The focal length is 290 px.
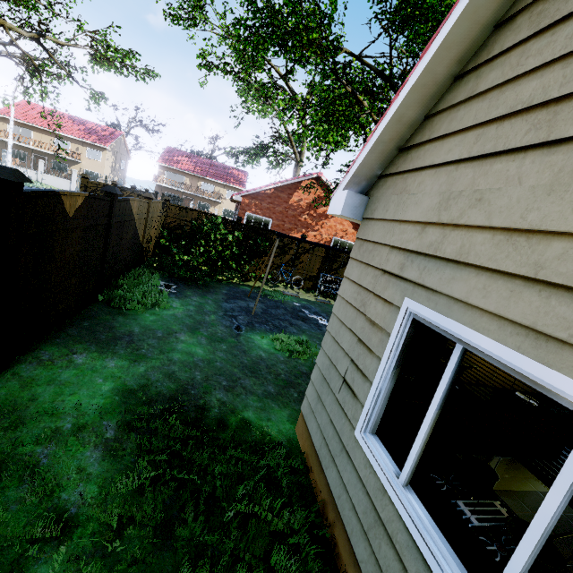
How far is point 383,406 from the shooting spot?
255 cm

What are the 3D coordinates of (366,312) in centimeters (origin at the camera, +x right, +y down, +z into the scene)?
(83, 27, 298)

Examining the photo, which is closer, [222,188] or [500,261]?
[500,261]

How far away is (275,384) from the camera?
5203 millimetres

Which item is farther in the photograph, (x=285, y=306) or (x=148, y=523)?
(x=285, y=306)

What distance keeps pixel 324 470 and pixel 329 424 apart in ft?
1.51

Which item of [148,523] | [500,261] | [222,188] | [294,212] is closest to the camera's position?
[500,261]

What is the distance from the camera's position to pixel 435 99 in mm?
2648

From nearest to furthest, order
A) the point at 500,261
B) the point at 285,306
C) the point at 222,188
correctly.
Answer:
1. the point at 500,261
2. the point at 285,306
3. the point at 222,188

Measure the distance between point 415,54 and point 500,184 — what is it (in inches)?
622

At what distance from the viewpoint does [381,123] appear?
117 inches

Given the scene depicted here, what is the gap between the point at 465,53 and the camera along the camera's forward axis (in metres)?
2.34

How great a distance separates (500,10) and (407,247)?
181cm

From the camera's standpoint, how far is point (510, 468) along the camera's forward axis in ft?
13.3

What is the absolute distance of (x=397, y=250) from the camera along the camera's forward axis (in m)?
2.72

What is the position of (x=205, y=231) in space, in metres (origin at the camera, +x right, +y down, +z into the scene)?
(-2.82, -1.92, 9.98)

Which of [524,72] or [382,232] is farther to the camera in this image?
[382,232]

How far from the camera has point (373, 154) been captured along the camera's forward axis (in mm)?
3162

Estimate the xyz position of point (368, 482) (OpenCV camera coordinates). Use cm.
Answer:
(69, 165, 241)

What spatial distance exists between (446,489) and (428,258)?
1.75m

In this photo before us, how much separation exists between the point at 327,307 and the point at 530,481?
8.33 m

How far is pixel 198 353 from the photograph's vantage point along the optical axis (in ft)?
17.5

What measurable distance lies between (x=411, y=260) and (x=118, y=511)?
133 inches
